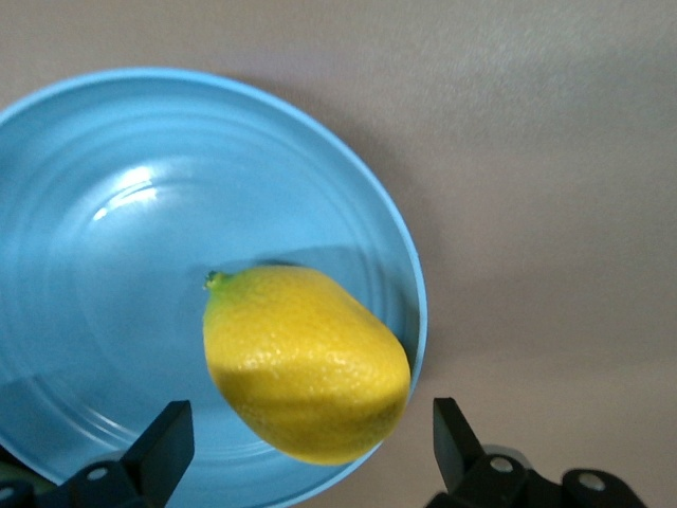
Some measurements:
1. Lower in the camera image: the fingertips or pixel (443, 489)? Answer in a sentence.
Pixel (443, 489) is lower in the camera image.
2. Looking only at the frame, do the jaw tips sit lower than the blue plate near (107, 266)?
Yes.
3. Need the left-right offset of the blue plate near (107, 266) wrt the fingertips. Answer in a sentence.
The lateral shift required before the jaws line up with the blue plate near (107, 266) is 8.9cm to the left.
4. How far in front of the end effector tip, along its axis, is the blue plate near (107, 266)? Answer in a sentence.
Along the tool axis, the blue plate near (107, 266) sits beyond the tool tip by 1.8cm.
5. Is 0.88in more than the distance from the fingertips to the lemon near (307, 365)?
No
